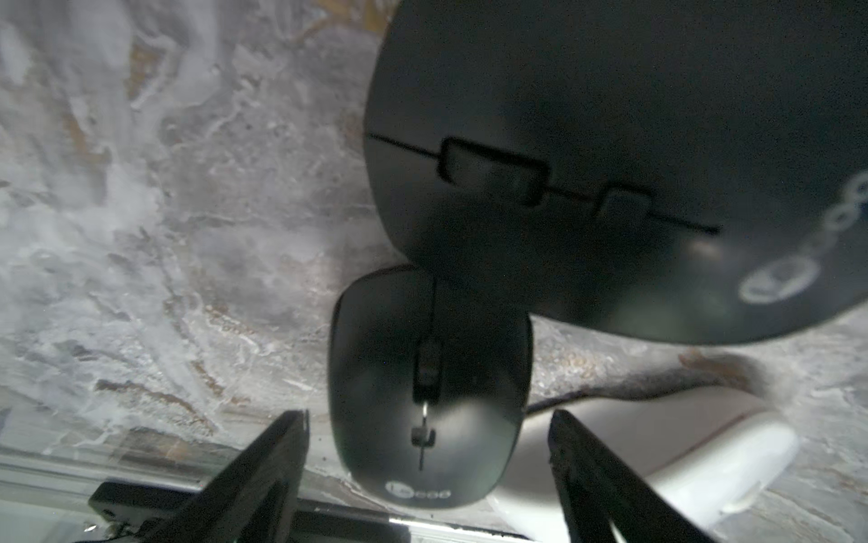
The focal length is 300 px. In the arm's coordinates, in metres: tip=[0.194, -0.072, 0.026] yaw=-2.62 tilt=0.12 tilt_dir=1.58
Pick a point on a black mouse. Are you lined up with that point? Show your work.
Black mouse: at (430, 390)
Where the gripper would land: (428, 430)
Gap right in the image ≈ 0.000 m
Gap up in the image ≈ 0.026 m
Image right, in the arm's axes = (cos(yaw), sin(yaw)) = (cos(-2.62), sin(-2.62)) = (-0.867, -0.498)
Image up, in the arm's axes = (-sin(yaw), cos(yaw)) = (0.498, -0.867)
Move = gap right · image right + gap up · image up = 0.000 · (-0.867, -0.498) + 0.026 · (0.498, -0.867) = (0.013, -0.023) m
New position = tip + move = (0.194, -0.072) + (0.013, -0.023) = (0.207, -0.095) m
Distance to move = √(0.013² + (-0.023)²) = 0.026 m
Lined up (within 0.02 m)? 0.026 ≥ 0.02, so no
